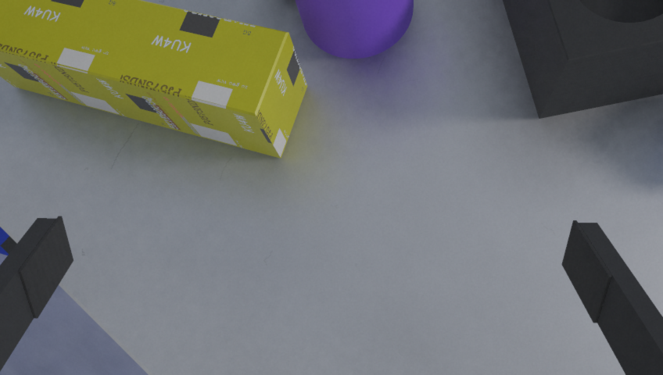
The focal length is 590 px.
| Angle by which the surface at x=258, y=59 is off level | 0 deg |
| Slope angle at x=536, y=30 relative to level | 90 deg |
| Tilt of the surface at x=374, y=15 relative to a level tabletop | 89 deg |
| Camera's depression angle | 71 deg |
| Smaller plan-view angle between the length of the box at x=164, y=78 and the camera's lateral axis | 18 deg |
